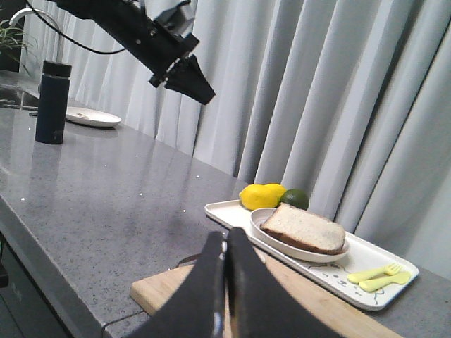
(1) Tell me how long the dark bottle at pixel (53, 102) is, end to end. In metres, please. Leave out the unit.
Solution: 0.215
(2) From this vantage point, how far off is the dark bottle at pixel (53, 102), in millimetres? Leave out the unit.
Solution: 917
